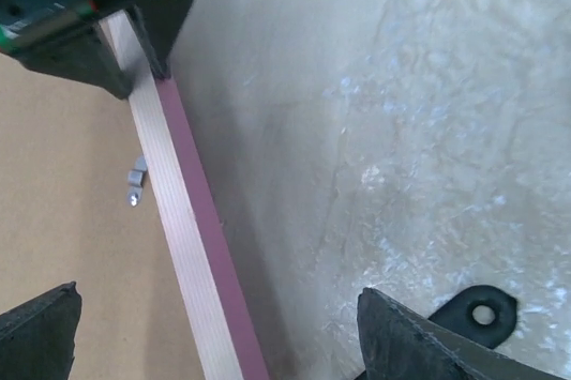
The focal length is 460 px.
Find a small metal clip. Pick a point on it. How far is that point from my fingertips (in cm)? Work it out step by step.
Where the fingertips would meet: at (219, 299), depth ≈ 14.8 cm
Small metal clip: at (137, 173), depth ≈ 20.4 cm
Forward = object depth - fingertip depth = 20.4 - 14.8 = 5.6 cm
Right of the fingertips ≈ -3.9 cm
Down from the fingertips ≈ -4.6 cm
Total distance = √(forward² + right² + down²) = √(5.6² + (-3.9)² + (-4.6)²) = 8.2 cm
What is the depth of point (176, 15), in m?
0.15
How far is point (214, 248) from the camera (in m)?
0.18
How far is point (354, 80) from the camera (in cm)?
23.2
